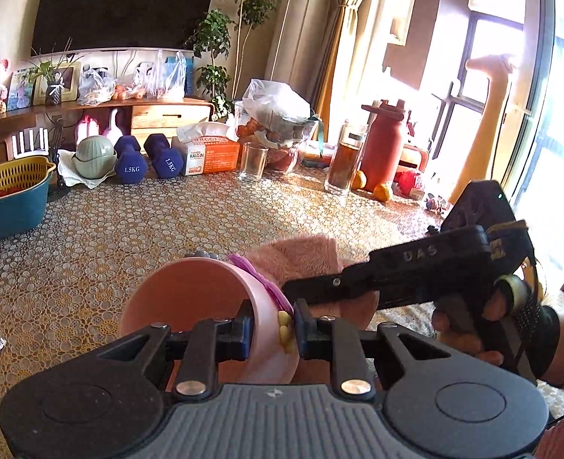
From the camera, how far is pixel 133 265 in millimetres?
305

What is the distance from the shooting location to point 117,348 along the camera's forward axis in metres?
0.069

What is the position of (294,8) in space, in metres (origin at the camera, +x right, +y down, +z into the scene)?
(0.096, -1.464, 1.439)

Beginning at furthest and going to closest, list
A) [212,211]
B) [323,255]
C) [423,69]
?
1. [423,69]
2. [212,211]
3. [323,255]

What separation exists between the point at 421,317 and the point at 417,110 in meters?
2.562

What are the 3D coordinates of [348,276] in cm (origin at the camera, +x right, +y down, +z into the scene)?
(4.1, 2.9, 17.0)

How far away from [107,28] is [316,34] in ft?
4.476

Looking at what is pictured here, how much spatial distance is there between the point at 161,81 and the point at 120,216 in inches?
60.15

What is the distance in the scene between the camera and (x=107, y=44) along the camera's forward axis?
1231 mm

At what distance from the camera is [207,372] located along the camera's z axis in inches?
2.50

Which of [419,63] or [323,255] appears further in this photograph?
[419,63]

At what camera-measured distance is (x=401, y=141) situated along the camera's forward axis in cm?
66.4

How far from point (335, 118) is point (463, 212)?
169.0 centimetres

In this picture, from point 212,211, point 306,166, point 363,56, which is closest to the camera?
point 212,211

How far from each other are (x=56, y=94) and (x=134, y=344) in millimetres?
1892

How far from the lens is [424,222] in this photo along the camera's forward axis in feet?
2.098

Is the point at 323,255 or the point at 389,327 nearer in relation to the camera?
the point at 389,327

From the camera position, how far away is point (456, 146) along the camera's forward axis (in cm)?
257.2

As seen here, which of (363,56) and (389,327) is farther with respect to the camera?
(363,56)

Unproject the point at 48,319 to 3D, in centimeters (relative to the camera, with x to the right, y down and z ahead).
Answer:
(-23.6, 8.9, 20.1)

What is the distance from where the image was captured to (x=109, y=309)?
0.241 meters

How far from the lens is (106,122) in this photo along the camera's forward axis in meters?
1.384

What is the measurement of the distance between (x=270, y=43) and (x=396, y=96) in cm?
114.3
